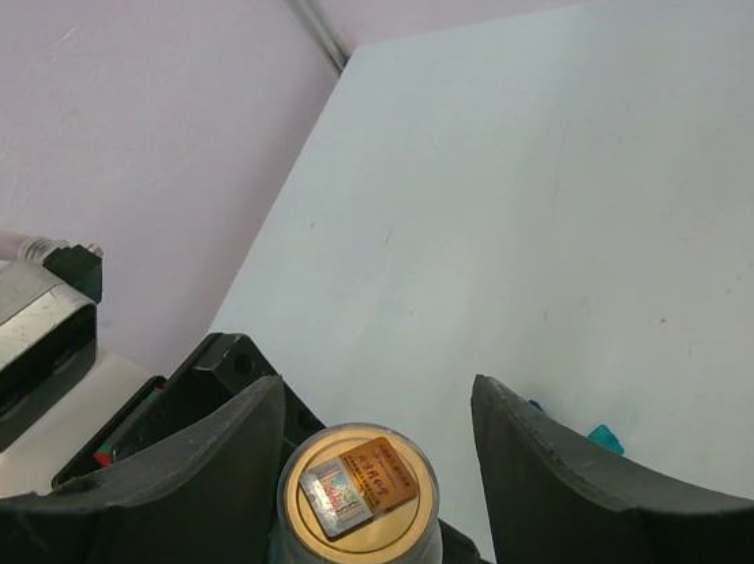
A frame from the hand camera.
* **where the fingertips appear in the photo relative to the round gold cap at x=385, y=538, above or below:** above
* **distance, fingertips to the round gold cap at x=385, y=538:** 3.9 centimetres
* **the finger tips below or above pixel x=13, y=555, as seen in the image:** above
